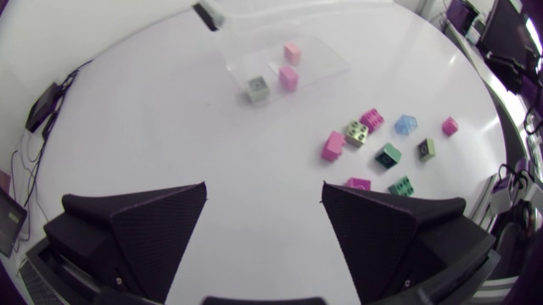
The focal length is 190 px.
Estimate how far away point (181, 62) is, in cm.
38.3
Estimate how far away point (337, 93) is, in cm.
32.7
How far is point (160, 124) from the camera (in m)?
0.31
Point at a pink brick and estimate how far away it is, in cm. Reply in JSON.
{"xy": [333, 149], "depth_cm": 24.6}
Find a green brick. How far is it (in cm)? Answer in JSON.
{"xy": [389, 155], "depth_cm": 23.8}
